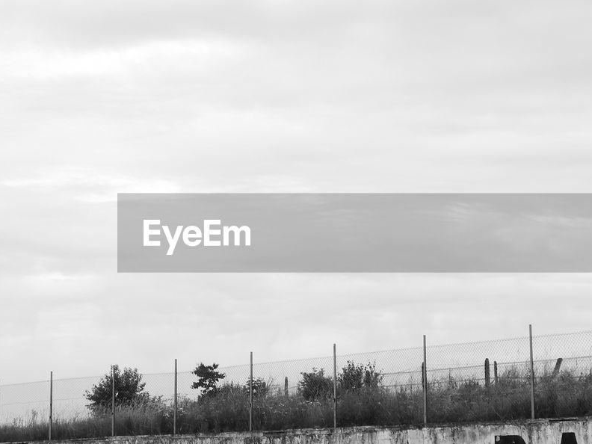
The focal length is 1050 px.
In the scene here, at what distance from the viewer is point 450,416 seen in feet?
78.0

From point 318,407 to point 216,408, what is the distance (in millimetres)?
3448

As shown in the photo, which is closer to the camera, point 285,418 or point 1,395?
point 285,418

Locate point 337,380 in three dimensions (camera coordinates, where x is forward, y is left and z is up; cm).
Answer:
(2631, -103, -395)

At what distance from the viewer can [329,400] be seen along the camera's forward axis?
86.2ft

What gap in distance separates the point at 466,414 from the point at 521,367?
1.65 m

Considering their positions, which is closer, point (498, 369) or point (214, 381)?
point (498, 369)

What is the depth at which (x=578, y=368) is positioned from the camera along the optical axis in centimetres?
2336

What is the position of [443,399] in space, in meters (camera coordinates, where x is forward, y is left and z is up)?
(24.56, -3.42, -4.13)

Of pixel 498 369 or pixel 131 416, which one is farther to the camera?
pixel 131 416

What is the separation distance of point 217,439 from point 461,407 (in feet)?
21.0

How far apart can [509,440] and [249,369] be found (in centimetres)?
792

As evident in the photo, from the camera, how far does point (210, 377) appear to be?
3065 cm

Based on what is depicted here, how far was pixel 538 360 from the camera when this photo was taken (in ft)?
76.3

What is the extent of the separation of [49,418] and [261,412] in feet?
26.7

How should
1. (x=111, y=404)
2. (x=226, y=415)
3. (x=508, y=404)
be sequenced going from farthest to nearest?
1. (x=111, y=404)
2. (x=226, y=415)
3. (x=508, y=404)

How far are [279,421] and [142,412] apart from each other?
5134 mm

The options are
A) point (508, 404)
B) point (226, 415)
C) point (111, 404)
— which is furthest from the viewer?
point (111, 404)

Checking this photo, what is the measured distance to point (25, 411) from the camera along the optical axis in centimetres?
3261

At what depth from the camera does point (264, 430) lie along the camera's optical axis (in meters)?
26.0

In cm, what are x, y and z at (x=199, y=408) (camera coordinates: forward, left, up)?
(2855, 263, -508)

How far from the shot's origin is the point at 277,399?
27.2 meters

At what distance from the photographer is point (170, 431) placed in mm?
28300
